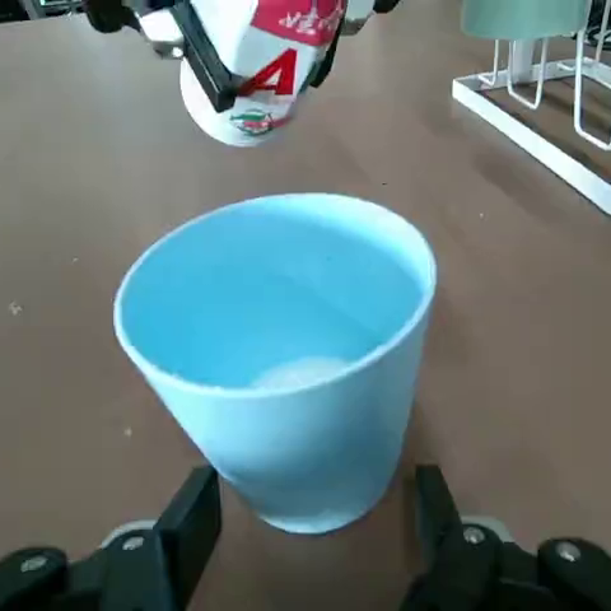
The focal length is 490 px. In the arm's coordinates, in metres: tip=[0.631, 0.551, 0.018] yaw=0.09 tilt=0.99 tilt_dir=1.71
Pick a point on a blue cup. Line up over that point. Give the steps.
Blue cup: pixel (271, 318)
Spot straight below the gripper: (324, 497)
Gap right in the picture ≈ -0.014 m
Gap up in the picture ≈ 0.036 m
Picture right, in the arm's axes = (cos(yaw), sin(yaw)) = (cos(0.09), sin(0.09)) = (0.996, 0.090)
Picture up, in the arm's axes = (-sin(yaw), cos(yaw)) = (-0.090, 0.996)
Move = gap right · picture right + gap up · picture up = -0.014 · (0.996, 0.090) + 0.036 · (-0.090, 0.996) = (-0.017, 0.035) m
Goal = tip + move = (0.631, 0.551) + (-0.017, 0.035) = (0.614, 0.586) m
Distance to move = √((-0.017)² + 0.035²) = 0.039 m
Lined up before moving (within 0.02 m)? 0.039 ≥ 0.02, so no
